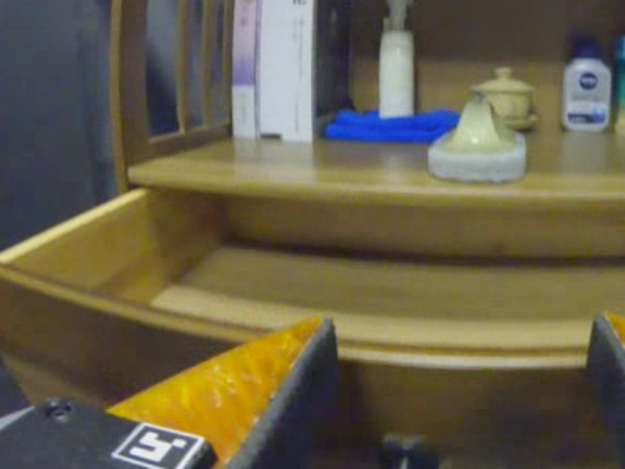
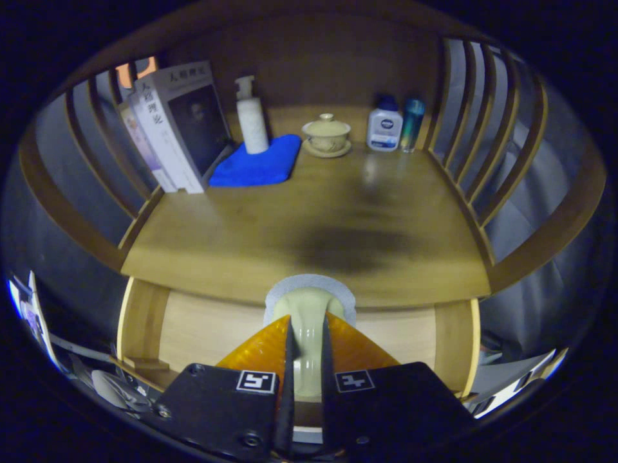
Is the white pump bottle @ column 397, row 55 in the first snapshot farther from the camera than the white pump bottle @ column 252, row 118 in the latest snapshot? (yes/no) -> Yes
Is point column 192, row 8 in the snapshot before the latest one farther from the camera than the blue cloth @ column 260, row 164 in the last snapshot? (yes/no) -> Yes
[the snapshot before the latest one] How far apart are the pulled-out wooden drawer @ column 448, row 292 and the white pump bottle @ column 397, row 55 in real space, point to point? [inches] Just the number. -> 14.3
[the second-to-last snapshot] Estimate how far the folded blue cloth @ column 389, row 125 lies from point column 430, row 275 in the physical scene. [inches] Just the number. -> 7.8
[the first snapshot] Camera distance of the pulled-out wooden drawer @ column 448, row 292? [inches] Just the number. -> 17.0
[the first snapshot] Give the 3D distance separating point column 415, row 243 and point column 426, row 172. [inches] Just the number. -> 4.9
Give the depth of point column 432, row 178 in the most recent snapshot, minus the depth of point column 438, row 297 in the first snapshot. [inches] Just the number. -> -4.4
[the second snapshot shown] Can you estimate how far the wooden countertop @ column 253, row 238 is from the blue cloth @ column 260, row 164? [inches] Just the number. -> 6.3
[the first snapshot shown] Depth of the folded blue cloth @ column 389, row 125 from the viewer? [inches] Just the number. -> 21.4
